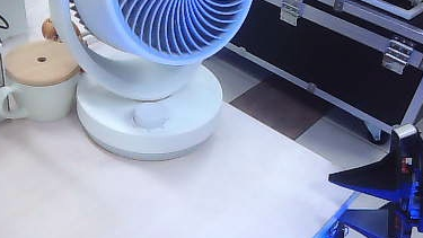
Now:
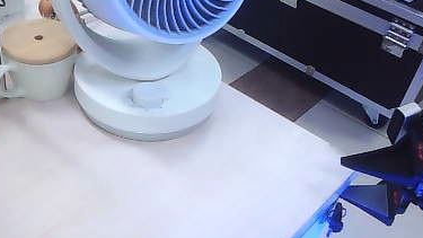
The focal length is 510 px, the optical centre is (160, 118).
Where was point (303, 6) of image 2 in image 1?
[304, 24]
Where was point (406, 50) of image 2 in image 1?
[407, 66]
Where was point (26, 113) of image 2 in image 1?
[29, 134]
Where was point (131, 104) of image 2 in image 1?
[133, 124]
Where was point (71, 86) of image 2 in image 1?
[73, 106]
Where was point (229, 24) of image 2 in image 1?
[230, 42]
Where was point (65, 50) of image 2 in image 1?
[68, 71]
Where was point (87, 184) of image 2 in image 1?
[89, 205]
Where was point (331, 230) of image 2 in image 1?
out of view
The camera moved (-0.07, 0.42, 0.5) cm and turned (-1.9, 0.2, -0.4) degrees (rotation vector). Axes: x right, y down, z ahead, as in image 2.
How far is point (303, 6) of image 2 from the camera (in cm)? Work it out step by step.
Same point in image 1: (304, 24)
Lens distortion: small
Without the rotation = (304, 24) rotated by (1.9, -0.2, 0.4) degrees = (304, 8)
Disparity in y = 8 - 6 = 2 px, too small to triangulate
Estimated depth ≈ 183.0 cm
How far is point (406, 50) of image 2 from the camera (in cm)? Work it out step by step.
Same point in image 1: (407, 66)
Lens distortion: small
Without the rotation = (407, 66) rotated by (1.9, -0.2, 0.4) degrees = (406, 51)
Disparity in y = 51 - 50 = 1 px, too small to triangulate
Estimated depth ≈ 162.0 cm
